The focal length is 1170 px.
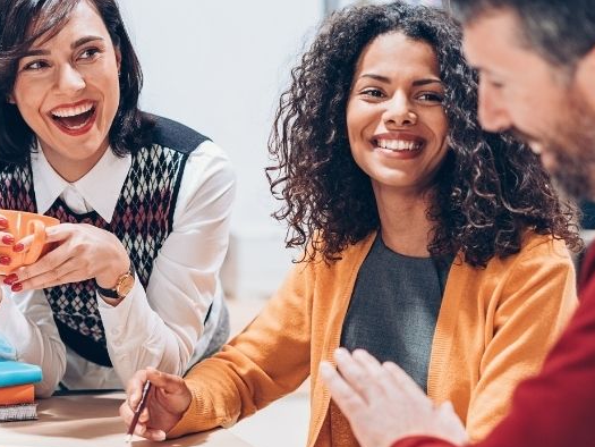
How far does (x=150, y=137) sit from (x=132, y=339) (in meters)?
0.43

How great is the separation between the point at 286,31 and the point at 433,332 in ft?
9.80

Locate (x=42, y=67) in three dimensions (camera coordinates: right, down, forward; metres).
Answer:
(-0.47, -0.29, 2.12)

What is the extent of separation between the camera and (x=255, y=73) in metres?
4.74

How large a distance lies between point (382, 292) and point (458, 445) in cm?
80

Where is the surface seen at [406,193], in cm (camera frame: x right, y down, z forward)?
(18, -5, 201)

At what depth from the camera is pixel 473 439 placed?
1.74 m

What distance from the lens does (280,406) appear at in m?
4.70

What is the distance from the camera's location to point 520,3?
3.79ft

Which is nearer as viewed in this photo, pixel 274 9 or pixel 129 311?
pixel 129 311

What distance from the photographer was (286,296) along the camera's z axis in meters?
2.13

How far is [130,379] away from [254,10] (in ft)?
9.73

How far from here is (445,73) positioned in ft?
6.26

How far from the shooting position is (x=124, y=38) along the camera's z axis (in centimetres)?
231

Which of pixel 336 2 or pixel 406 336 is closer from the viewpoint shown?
pixel 406 336

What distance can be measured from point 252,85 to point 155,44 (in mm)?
424

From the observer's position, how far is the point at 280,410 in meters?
4.64

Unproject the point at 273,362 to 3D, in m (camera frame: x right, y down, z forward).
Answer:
(-0.04, 0.25, 2.09)

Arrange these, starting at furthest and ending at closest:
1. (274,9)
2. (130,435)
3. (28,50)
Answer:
(274,9) → (28,50) → (130,435)

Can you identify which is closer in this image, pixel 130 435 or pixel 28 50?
pixel 130 435

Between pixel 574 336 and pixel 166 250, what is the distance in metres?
1.20

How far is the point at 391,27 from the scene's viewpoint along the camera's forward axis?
6.51ft

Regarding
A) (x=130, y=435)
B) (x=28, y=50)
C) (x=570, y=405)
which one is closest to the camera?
(x=570, y=405)
